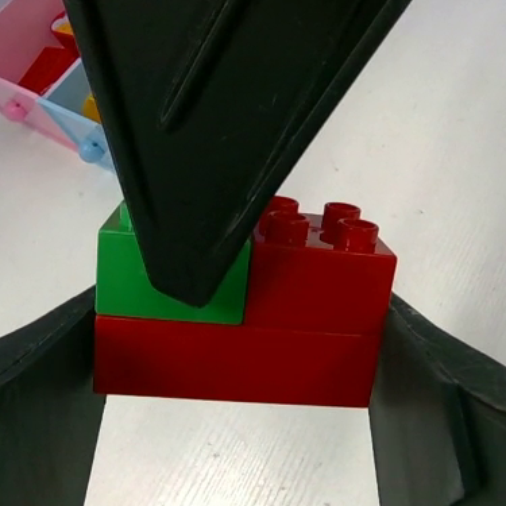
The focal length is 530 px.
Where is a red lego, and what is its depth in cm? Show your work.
Location: (323, 269)
Opposite edges: (251, 260), (393, 273)
Size in the image = sqrt((393 - 251)**2 + (273 - 260)**2) = 143 px
Real size ~ 3.1 cm
Distance from the camera = focal length * real size / size in the image = 530 * 3.1 / 143 = 11.5 cm
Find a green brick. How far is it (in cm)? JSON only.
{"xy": [126, 290], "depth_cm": 11.1}
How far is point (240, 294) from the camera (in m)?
0.111
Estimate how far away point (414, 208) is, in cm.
34.2
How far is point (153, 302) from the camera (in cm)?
11.1
